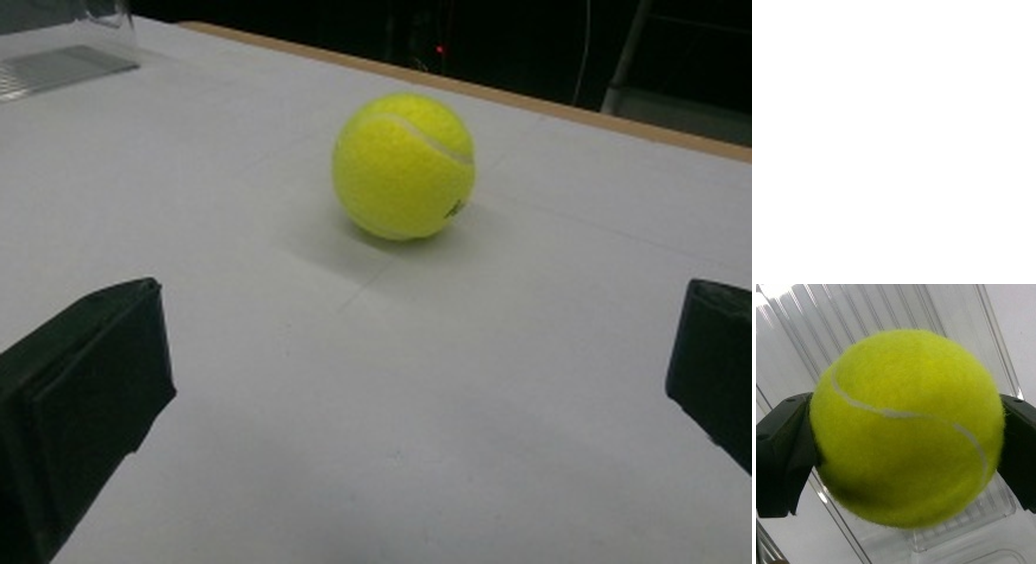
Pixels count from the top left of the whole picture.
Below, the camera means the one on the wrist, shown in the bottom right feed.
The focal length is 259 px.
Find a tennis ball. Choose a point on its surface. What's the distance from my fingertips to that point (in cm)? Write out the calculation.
Where the fingertips would meet: at (901, 415), depth ≈ 10.8 cm
Tennis ball: at (908, 426), depth ≈ 6.5 cm
Forward = object depth − fingertip depth = 6.5 − 10.8 = -4.3 cm
Right of the fingertips ≈ 0.0 cm
Down from the fingertips ≈ 0.5 cm
Distance = √(forward² + right² + down²) = √((-4.3)² + 0.0² + 0.5²) = 4.3 cm
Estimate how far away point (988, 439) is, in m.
0.074
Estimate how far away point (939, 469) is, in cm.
7.1
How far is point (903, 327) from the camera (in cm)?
16.6
